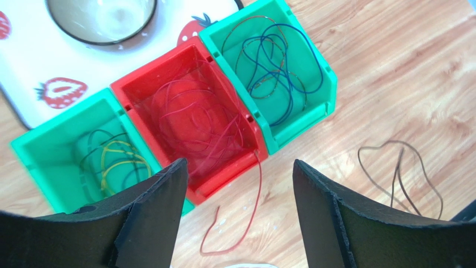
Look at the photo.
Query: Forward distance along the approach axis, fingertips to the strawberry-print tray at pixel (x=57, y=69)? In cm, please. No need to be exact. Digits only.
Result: 21
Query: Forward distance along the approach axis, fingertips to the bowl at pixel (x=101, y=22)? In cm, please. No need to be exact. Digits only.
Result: 26
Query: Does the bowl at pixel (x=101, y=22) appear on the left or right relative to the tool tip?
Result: left
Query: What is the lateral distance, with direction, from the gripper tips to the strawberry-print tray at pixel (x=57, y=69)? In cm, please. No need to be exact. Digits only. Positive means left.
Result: 27
